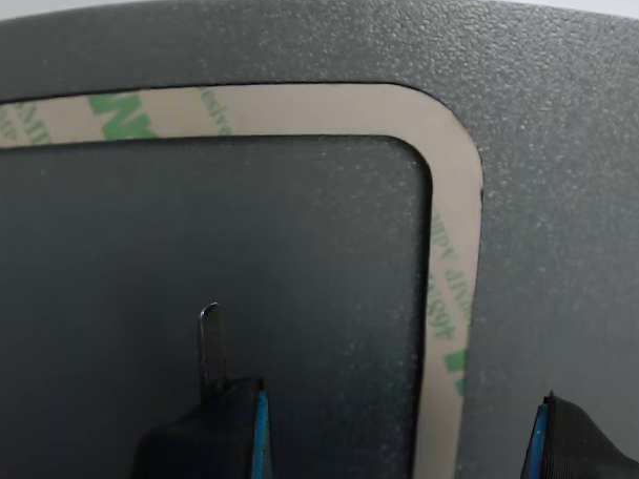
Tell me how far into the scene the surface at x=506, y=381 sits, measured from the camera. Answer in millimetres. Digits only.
173
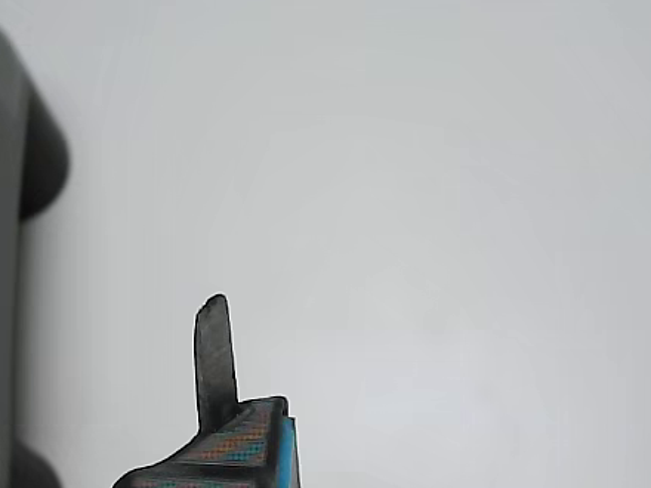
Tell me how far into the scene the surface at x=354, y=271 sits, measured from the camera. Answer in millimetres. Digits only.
304
